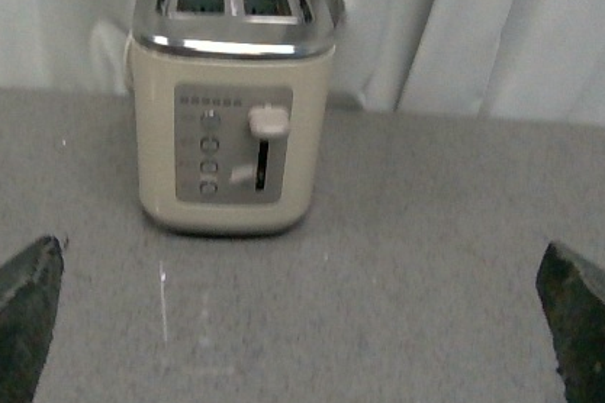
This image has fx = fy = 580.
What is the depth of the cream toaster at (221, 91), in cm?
42.9
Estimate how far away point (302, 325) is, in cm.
43.0
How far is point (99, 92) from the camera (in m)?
0.714
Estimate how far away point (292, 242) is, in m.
0.504
